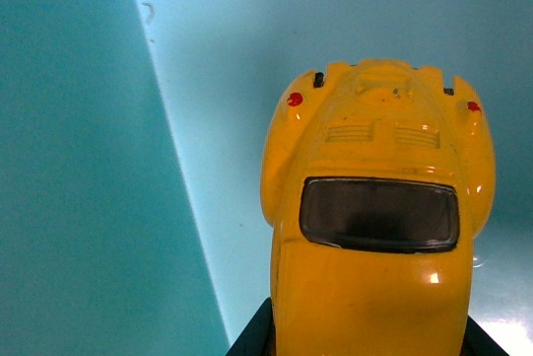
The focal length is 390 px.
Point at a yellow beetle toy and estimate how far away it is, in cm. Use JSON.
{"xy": [378, 260], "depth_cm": 6.7}
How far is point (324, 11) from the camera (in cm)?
13.6
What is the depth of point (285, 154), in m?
0.077
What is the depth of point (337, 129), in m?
0.071
